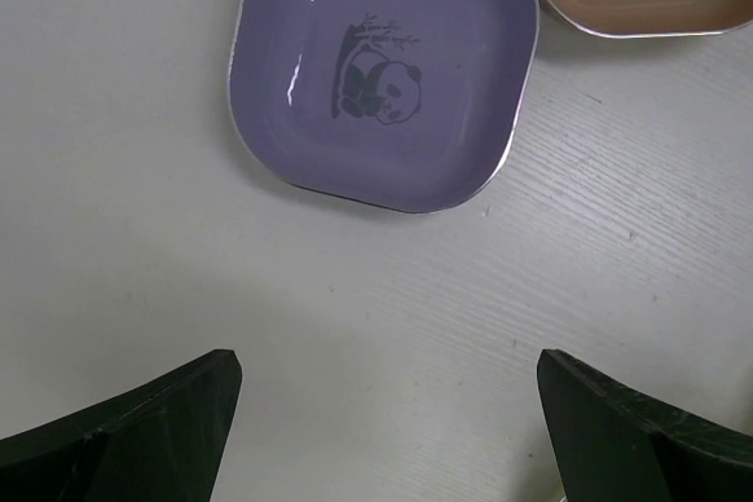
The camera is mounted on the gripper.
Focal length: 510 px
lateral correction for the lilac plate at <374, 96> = Left.
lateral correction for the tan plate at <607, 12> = Right.
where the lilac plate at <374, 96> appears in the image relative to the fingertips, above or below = Above.
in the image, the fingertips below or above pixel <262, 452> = Above.
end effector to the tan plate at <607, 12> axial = 8.5 inches.
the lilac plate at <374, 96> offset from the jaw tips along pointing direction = 7.2 inches.
